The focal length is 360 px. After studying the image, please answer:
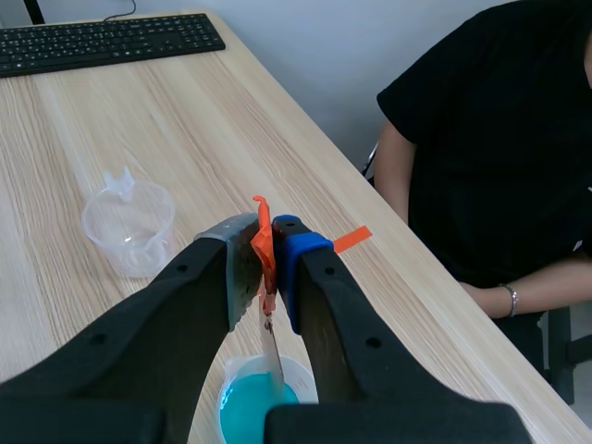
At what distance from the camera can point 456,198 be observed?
666 millimetres

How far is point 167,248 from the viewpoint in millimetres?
426

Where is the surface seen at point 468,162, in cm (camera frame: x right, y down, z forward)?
(30.0, -10.4, 64.6)

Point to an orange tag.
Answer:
[261,223]

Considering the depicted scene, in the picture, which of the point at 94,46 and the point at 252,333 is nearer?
the point at 252,333

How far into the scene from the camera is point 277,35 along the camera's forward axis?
0.842 m

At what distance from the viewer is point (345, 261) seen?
0.508m

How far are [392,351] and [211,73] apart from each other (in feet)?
2.360

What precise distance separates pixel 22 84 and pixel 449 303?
0.740 metres

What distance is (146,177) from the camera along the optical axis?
0.523m

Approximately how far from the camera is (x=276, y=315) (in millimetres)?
442

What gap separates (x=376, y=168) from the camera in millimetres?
768

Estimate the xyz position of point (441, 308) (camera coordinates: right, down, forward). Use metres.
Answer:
(0.192, 0.121, 0.493)

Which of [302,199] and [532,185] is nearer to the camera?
[302,199]

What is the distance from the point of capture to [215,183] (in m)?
0.541

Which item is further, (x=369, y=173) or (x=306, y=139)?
(x=369, y=173)

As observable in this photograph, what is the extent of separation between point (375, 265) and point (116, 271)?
0.336m

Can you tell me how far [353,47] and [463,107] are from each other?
0.343m
